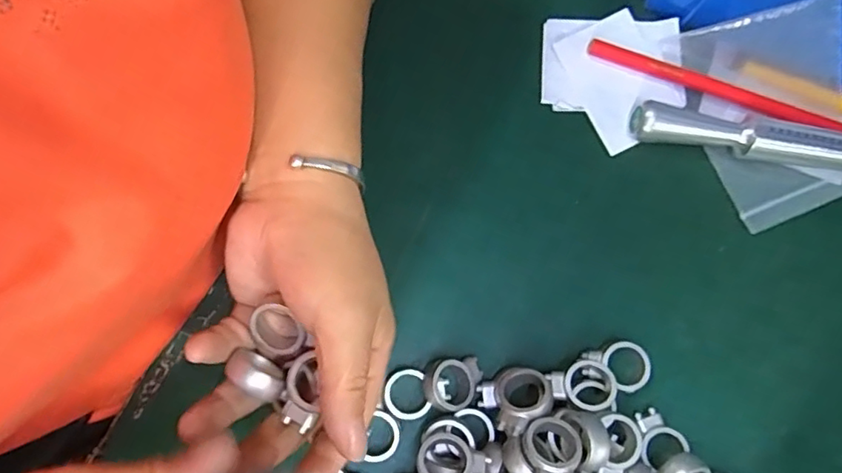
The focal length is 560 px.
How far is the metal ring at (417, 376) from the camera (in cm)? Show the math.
Endpoints: (407, 368), (407, 420)
Physical size ≈ 2.7 cm
Size in pixels = 420 - 368 = 52 px
Depth = focal length · physical size / size in pixels = 560 · 2.7 / 52 = 29.1 cm
